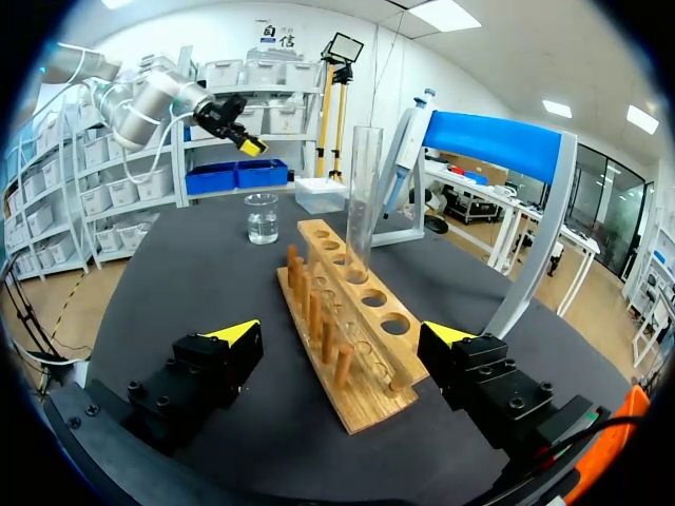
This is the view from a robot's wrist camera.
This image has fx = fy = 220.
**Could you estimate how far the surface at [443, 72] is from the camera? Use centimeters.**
240.2cm.

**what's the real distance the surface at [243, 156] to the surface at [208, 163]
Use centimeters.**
Just about 37.6cm.

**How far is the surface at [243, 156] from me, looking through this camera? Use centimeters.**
197.2cm, roughly.

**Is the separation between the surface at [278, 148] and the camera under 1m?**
No.

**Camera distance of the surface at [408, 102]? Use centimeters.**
That's 245.3cm.

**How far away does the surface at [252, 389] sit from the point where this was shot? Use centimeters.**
It's roughly 16.4cm from the lens.

